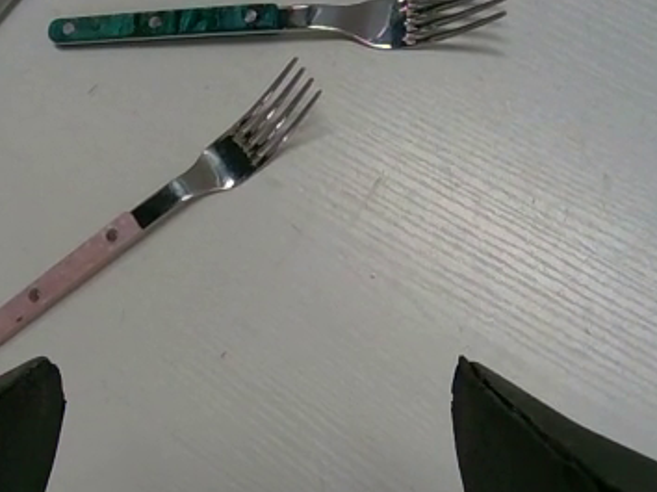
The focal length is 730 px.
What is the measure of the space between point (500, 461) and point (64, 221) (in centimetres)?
27.3

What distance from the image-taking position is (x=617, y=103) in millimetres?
303

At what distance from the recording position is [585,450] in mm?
98

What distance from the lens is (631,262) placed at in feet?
0.950

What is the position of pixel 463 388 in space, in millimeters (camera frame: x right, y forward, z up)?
(26, 141, -28)

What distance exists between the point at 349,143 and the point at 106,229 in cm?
11.5

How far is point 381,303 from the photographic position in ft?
0.996

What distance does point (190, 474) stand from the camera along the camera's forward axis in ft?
0.994

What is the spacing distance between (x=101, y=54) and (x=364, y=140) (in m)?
0.138

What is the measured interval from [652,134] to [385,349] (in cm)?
13.6

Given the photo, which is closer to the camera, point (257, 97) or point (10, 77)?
point (257, 97)

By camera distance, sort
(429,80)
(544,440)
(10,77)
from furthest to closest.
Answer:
(10,77), (429,80), (544,440)

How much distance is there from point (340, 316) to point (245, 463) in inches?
2.90

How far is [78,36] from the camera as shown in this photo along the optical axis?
0.349 meters

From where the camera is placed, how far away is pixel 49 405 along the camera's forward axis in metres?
0.137

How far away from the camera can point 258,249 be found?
1.044 ft

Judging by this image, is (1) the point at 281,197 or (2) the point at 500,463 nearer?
(2) the point at 500,463

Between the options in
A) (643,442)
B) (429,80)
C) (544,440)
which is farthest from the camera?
(429,80)

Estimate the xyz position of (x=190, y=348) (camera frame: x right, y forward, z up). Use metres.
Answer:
(-0.061, 0.314, -0.045)

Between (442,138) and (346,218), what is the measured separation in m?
0.053

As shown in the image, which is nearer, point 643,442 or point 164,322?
point 643,442

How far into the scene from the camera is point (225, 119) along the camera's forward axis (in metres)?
0.334

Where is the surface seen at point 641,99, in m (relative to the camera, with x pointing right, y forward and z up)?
(0.125, 0.302, 0.058)
